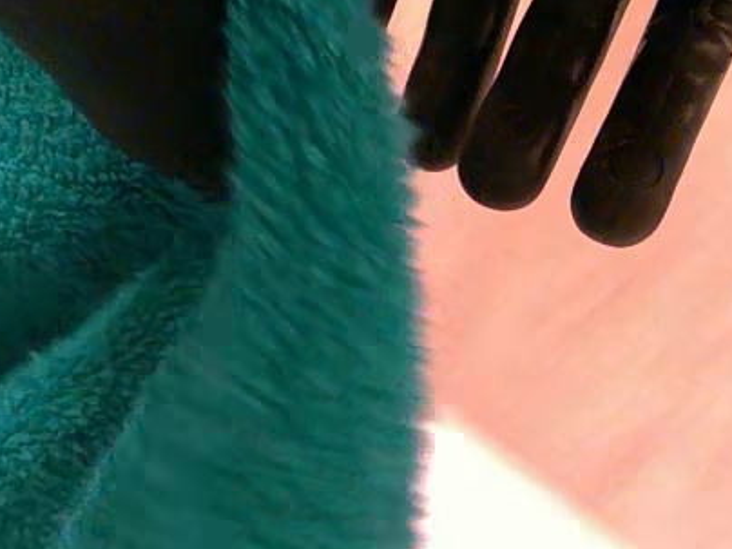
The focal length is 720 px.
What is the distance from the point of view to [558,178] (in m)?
0.58

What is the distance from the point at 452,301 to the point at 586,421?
0.15 m

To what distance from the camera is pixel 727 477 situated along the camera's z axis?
1.724ft

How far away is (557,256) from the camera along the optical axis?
0.59 m

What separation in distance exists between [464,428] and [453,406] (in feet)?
0.07

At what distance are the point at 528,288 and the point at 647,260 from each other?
0.331ft

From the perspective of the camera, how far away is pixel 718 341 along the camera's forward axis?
20.66 inches

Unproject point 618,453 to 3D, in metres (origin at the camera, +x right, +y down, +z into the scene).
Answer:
(0.200, 0.142, 0.566)

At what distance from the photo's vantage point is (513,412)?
0.61 metres

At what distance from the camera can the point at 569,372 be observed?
1.919 feet

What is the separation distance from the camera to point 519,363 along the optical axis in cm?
60.7

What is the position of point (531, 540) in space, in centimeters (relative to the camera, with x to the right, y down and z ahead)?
(12.5, 20.0, 54.6)

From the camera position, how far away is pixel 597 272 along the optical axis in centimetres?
57.0

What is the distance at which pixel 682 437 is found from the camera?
21.30 inches

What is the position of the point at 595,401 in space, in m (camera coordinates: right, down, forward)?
(0.185, 0.102, 0.575)
